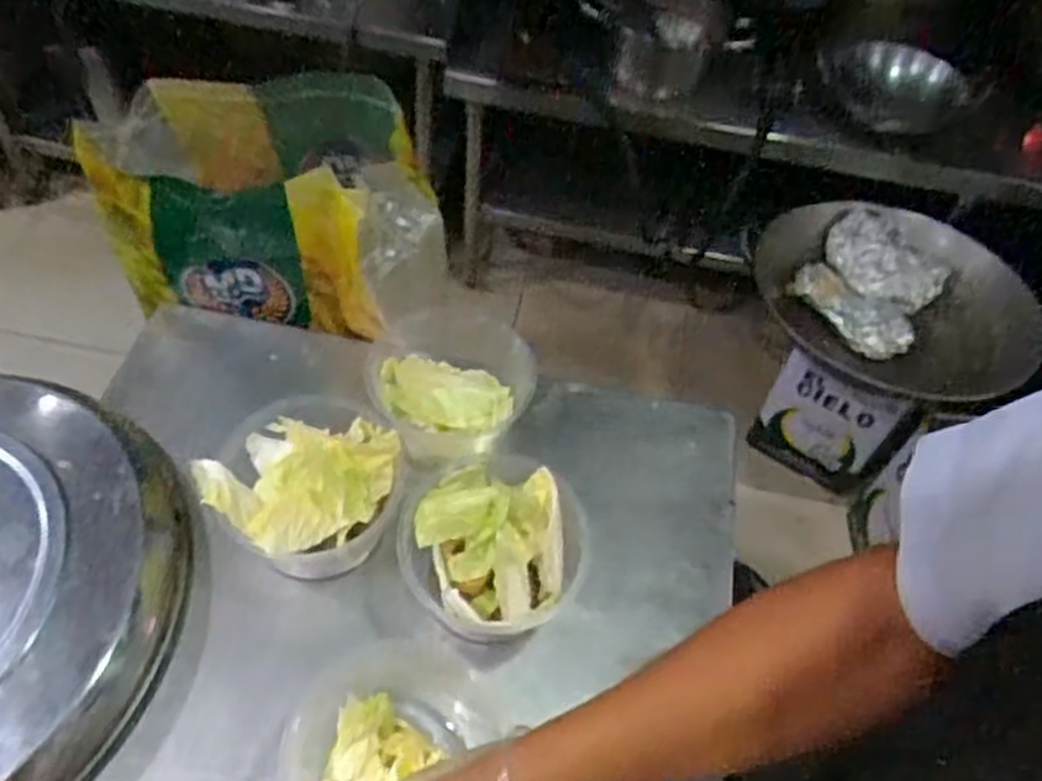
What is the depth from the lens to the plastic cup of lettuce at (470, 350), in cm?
76.2
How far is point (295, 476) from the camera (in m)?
0.613
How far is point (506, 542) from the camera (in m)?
0.624
